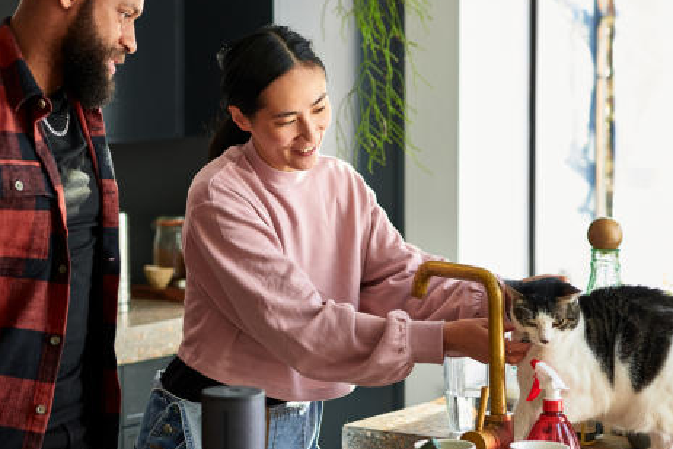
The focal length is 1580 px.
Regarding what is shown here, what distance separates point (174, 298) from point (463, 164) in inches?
44.5

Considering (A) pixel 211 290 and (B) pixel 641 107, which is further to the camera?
(B) pixel 641 107

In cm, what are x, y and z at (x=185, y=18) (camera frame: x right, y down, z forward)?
(-47, -64, 490)

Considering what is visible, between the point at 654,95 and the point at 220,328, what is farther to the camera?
the point at 654,95

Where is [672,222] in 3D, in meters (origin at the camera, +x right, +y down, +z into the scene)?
(1.60, -0.01, 7.68)

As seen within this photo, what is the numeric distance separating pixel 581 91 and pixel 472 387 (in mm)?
4716

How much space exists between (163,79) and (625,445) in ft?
8.05

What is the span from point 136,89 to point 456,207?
47.4 inches

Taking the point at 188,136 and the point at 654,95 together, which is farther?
the point at 654,95

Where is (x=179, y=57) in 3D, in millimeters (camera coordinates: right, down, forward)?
(-486, -519, 4885)

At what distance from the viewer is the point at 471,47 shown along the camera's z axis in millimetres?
5331

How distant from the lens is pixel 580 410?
253cm

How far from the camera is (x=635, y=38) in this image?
7685 millimetres

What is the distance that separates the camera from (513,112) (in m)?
5.64

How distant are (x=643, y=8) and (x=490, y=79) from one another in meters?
2.45

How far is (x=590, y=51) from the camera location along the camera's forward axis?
7580 mm

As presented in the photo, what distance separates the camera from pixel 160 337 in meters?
4.35

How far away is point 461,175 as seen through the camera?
5284 mm

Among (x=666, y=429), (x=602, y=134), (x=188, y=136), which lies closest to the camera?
(x=666, y=429)

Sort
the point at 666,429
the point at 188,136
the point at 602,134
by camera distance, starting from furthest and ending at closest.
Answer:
the point at 602,134 > the point at 188,136 > the point at 666,429

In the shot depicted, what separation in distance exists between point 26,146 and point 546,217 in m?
3.54

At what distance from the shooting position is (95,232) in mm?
2763

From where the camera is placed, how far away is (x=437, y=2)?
17.3ft
